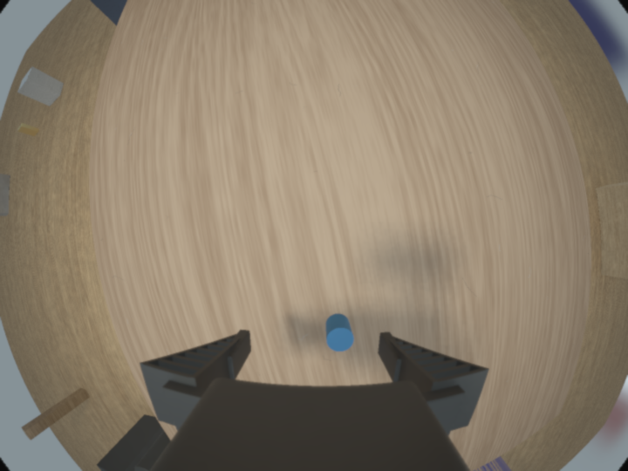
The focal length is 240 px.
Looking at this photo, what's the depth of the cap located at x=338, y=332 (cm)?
15.0 cm

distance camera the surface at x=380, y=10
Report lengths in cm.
16.9 cm

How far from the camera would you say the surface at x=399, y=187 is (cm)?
17.5 cm

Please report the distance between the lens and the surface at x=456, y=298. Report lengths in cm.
17.5 cm

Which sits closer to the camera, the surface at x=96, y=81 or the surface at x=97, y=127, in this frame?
the surface at x=97, y=127

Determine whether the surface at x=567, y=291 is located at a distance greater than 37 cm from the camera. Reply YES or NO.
NO

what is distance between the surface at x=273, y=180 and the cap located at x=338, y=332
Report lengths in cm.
12.0 cm

